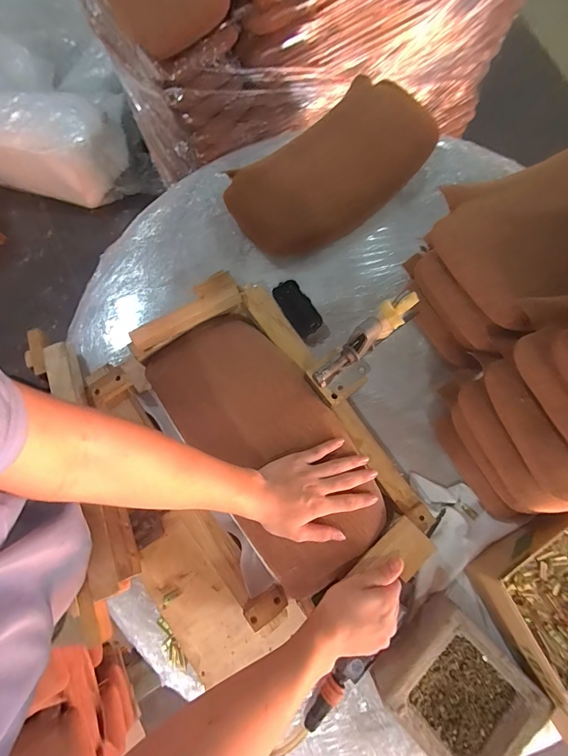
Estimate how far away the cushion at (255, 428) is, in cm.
51.5
